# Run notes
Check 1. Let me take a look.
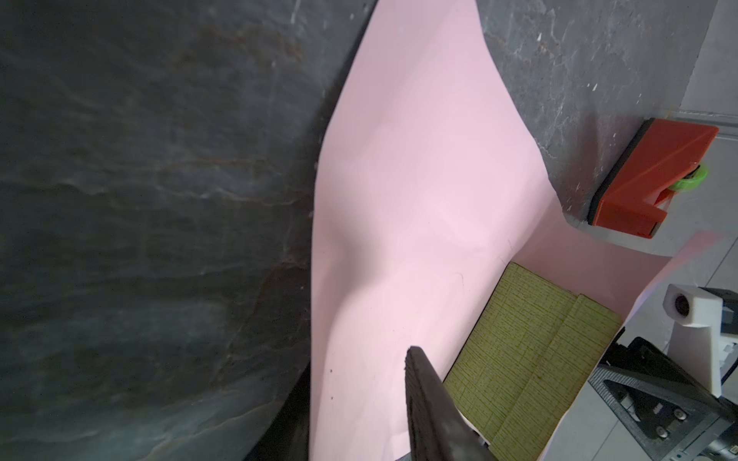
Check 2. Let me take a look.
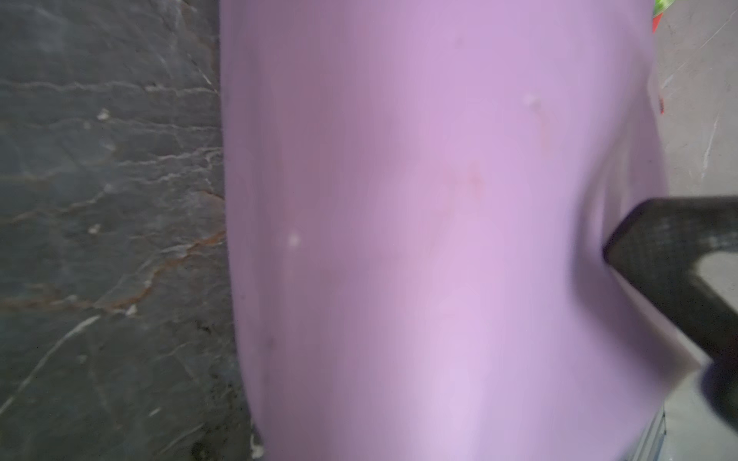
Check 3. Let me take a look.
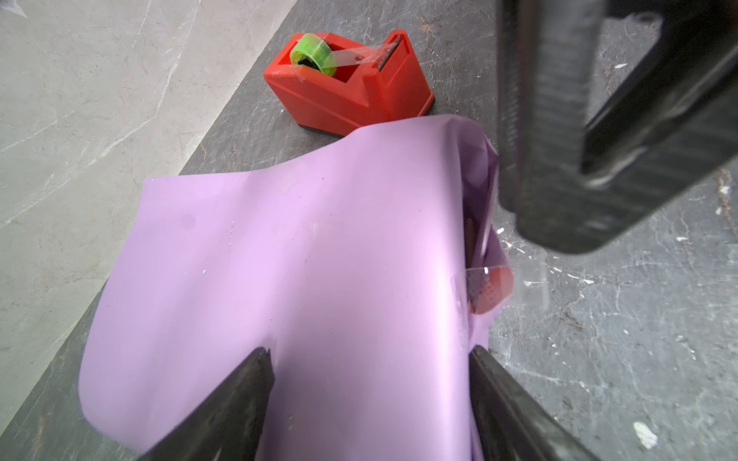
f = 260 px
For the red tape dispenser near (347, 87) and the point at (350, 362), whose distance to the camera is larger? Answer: the red tape dispenser near (347, 87)
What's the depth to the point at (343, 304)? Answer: ~91 mm
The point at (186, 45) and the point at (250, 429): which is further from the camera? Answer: the point at (186, 45)
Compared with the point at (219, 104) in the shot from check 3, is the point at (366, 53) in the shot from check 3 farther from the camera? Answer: nope
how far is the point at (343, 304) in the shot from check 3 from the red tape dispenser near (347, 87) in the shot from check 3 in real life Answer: ~174 mm
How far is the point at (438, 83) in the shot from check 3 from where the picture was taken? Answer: ~244 mm
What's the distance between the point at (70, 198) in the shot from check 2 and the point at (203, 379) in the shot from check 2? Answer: ~57 mm
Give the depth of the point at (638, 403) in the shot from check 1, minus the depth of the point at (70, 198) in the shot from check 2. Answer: 165 mm
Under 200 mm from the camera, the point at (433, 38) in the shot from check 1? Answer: yep
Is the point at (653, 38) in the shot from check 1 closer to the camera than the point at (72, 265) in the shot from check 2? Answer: nope
